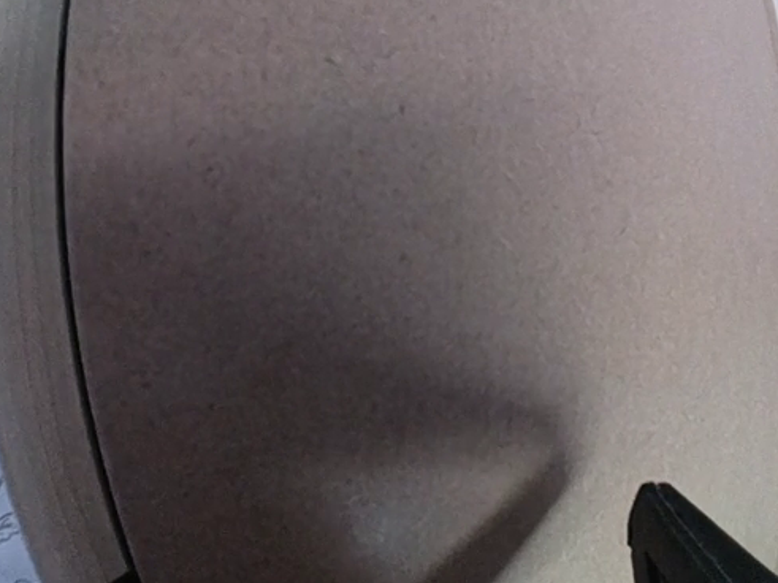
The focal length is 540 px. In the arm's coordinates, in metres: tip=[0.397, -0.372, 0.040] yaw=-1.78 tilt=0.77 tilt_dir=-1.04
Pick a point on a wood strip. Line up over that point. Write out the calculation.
Wood strip: pixel (13, 246)
Spot straight below the gripper: (424, 501)
Offset right in the picture ≈ -0.072 m
Offset up in the picture ≈ 0.050 m
Picture right, in the arm's axes = (cos(yaw), sin(yaw)) = (cos(-1.78), sin(-1.78)) = (-0.208, -0.978)
Picture up, in the arm's axes = (-sin(yaw), cos(yaw)) = (0.978, -0.208)
Move = offset right × picture right + offset up × picture up = -0.072 × (-0.208, -0.978) + 0.050 × (0.978, -0.208) = (0.064, 0.060) m
Goal = tip + move = (0.397, -0.372) + (0.064, 0.060) = (0.461, -0.312) m
Length of the move = √(0.064² + 0.060²) = 0.088 m
Lined up already (within 0.02 m)? 0.088 ≥ 0.02, so no
